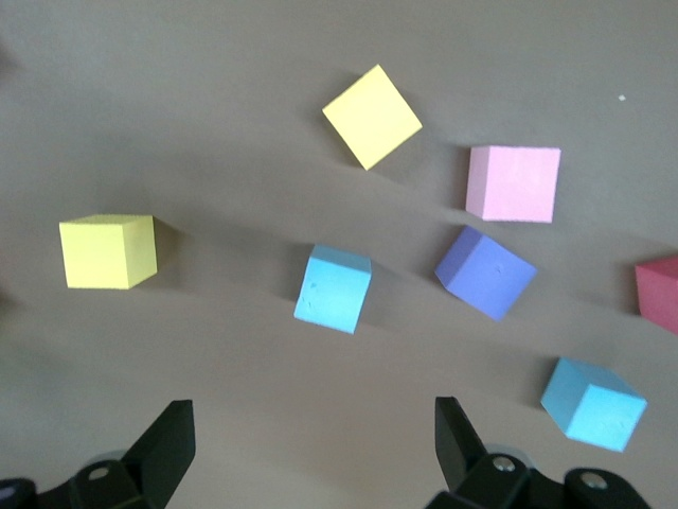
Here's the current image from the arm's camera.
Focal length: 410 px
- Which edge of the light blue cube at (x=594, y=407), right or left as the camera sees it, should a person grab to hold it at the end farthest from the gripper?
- right
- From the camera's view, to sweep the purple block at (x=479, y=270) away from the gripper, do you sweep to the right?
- yes
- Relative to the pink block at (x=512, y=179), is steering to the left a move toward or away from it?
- away from
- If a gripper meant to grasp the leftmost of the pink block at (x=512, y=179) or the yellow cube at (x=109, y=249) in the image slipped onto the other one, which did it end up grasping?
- the pink block
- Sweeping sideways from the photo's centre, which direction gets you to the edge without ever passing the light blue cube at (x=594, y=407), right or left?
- left
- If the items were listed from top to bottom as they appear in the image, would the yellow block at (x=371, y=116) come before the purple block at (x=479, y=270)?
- yes
